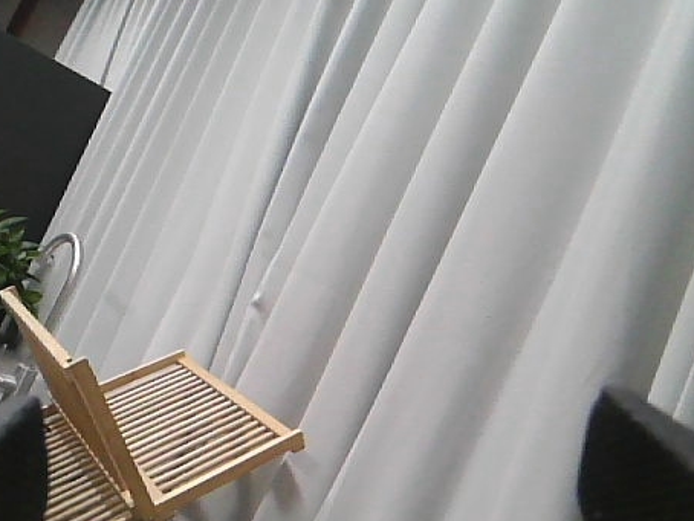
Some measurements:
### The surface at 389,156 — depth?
approximately 111.3 cm

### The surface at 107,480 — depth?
approximately 93.1 cm

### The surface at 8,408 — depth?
approximately 10.2 cm

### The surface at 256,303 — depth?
approximately 129.0 cm

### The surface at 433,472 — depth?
approximately 87.3 cm

